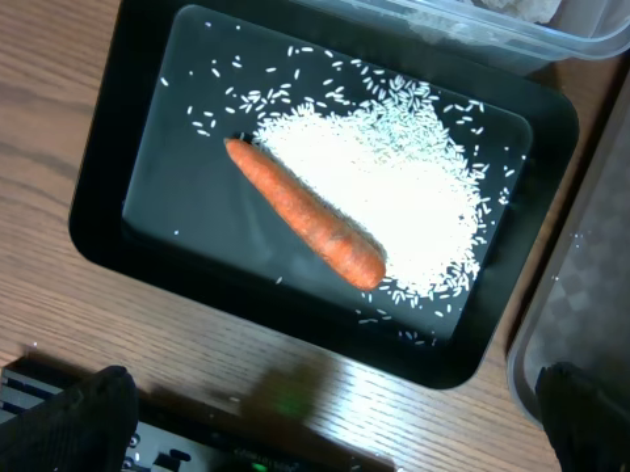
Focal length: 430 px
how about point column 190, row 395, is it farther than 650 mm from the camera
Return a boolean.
false

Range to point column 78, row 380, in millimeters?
331 mm

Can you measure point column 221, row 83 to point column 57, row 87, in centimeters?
11.9 cm

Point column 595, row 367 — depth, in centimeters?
27.6 cm

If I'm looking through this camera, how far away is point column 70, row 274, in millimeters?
324 mm

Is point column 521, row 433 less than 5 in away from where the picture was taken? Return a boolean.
false

